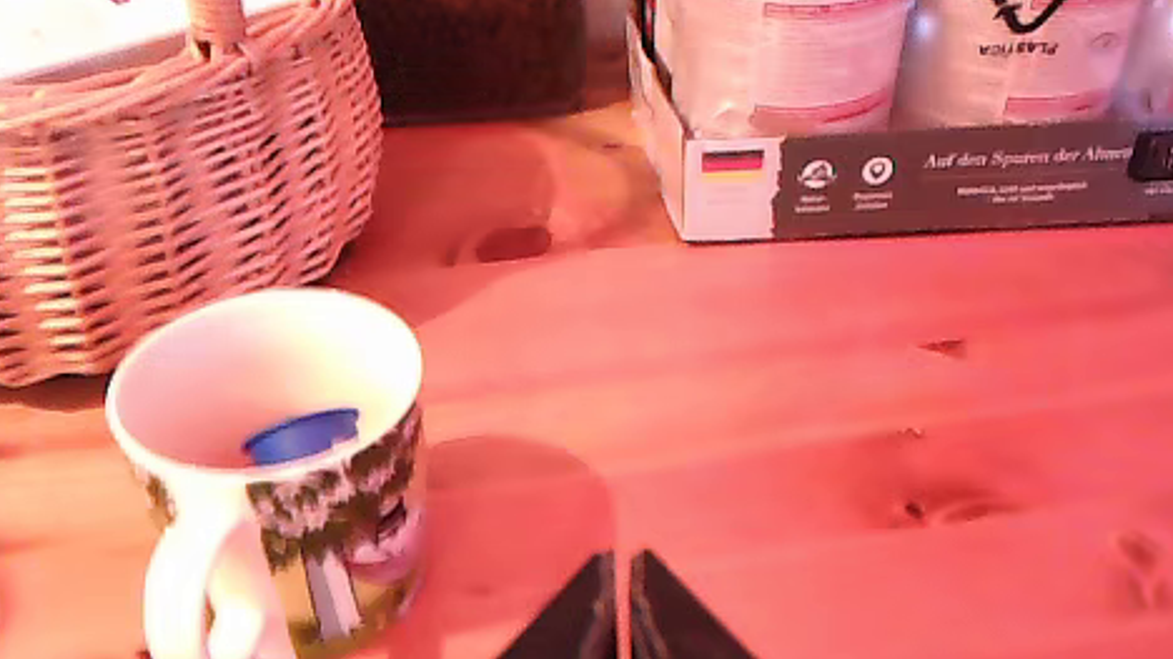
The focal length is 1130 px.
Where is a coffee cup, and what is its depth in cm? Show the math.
Position in the image: (297, 552)
Opposite edges: (147, 504), (419, 458)
Size in the image = sqrt((419 - 147)**2 + (504 - 458)**2) = 276 px
Real size ~ 7.0 cm
Depth = focal length * real size / size in the image = 1130 * 7.0 / 276 = 28.7 cm
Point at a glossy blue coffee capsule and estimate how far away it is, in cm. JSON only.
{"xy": [297, 434], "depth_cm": 33.8}
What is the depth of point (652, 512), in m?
0.376
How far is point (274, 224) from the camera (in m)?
0.424
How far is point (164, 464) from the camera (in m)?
0.279
